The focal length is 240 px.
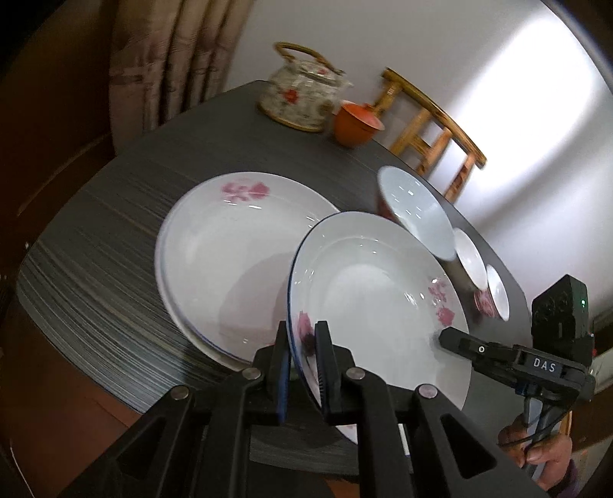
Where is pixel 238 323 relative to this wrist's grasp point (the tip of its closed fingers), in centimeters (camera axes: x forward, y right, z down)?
(3.0, -4.5, 0.8)

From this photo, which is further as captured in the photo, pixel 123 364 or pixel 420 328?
pixel 420 328

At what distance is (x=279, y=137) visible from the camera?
1.024 ft

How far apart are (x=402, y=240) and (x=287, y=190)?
11.4cm

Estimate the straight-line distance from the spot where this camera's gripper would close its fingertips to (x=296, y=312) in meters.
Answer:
0.022

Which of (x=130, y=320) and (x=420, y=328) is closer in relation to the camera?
(x=130, y=320)

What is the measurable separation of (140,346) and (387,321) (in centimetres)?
18.6

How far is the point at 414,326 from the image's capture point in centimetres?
17.8

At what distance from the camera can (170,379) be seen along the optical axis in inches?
5.18

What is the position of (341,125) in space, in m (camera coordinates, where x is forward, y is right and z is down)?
(0.343, 0.067, -0.234)

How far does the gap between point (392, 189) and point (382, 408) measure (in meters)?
0.307

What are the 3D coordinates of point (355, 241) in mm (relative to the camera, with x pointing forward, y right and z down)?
(168, 39, -17)

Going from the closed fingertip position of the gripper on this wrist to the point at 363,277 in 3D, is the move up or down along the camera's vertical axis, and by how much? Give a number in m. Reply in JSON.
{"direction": "up", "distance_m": 0.025}

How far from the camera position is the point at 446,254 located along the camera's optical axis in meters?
0.265

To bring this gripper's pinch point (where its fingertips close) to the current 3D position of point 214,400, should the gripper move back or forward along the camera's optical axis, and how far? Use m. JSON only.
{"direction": "back", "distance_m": 0.066}

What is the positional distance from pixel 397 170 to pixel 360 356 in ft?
0.874

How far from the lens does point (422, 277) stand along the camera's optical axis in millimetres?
189

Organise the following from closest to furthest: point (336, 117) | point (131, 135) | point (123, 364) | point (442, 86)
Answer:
point (123, 364), point (336, 117), point (442, 86), point (131, 135)

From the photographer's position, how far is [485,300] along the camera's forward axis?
0.318m

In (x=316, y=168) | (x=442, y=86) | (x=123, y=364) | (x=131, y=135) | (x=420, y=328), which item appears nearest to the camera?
(x=123, y=364)

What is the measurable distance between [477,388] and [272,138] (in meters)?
0.506

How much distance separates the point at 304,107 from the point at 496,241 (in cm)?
87.0

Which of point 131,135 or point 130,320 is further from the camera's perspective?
point 131,135

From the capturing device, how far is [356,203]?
311mm

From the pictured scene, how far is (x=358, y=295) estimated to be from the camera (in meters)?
0.162

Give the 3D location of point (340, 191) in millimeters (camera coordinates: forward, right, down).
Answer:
(308, 53, -99)

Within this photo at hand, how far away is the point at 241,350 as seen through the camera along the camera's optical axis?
0.458 ft
